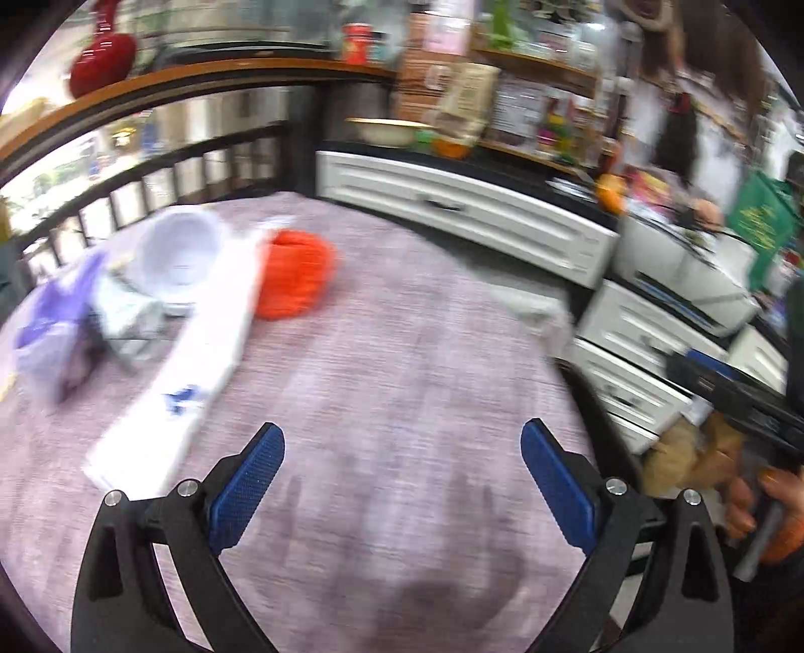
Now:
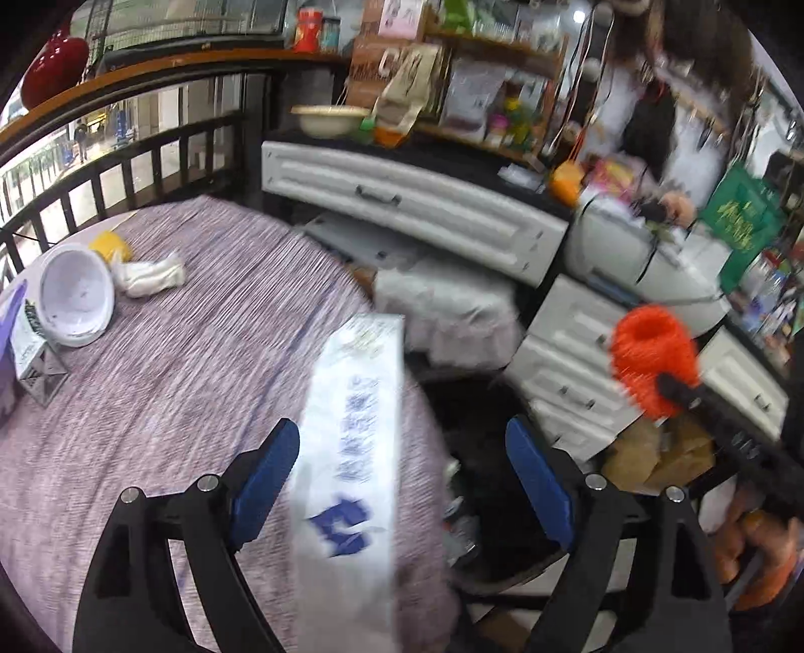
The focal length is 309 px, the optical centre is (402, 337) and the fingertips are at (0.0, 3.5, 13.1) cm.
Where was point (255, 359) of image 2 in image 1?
[407, 327]
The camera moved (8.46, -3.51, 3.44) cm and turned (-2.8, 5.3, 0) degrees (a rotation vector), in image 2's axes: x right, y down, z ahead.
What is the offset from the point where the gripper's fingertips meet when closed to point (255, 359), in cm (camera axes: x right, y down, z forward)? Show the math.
Match in image 1: (407, 327)
Lens distortion: too large to triangulate
Estimated depth ≈ 19.7 cm
Right of the camera ≈ -10.3 cm
Down from the camera ≈ 1.6 cm
From the fingertips = (right, down, depth) - fingertips = (-10.3, 1.6, 19.7) - (0.0, 3.5, 13.1) = (-10.3, -1.9, 6.6) cm
Is that point where the fingertips would close? no
